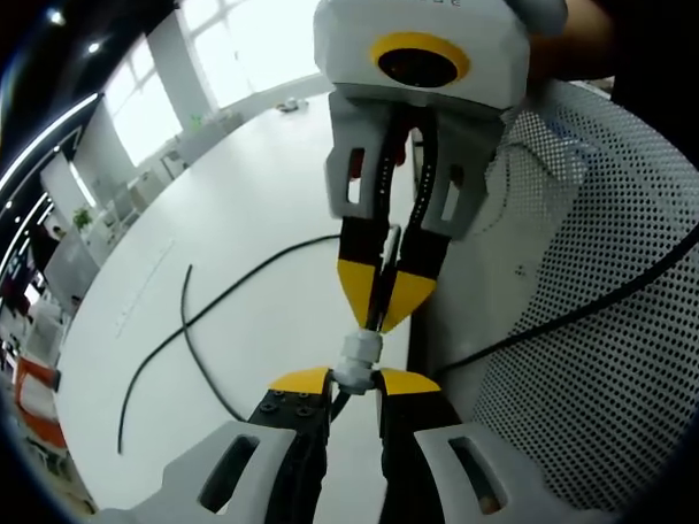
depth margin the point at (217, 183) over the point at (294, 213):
24.0 cm
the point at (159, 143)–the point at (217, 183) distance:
295.1 cm
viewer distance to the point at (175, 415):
20.5 cm
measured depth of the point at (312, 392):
8.4 cm
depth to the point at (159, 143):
221.0 cm
